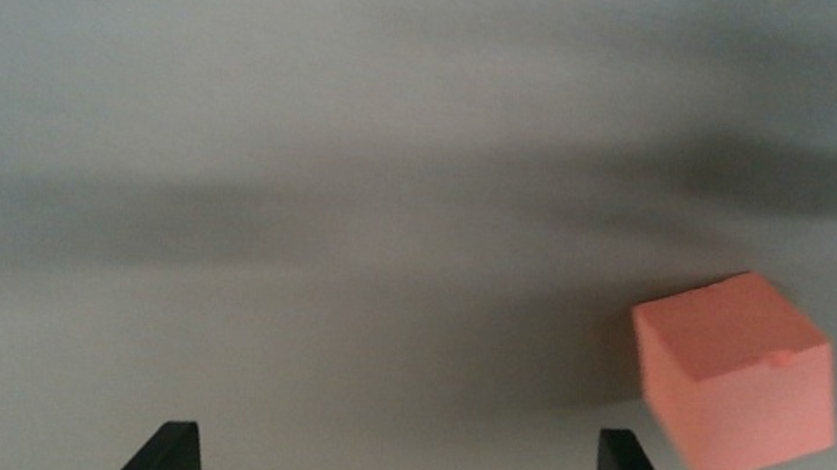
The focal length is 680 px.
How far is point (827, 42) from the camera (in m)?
0.272
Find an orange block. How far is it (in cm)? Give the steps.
Pixel: (736, 364)
Opposite edges: (712, 286), (765, 465)
Apparent span = sqrt((765 - 712)^2 + (465 - 286)^2) = 187 px
Physical span ≈ 7.7 cm
Depth = focal length * physical span / apparent span = 680 * 7.7 / 187 = 28.0 cm
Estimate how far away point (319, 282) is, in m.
0.287
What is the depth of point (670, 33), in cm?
26.2
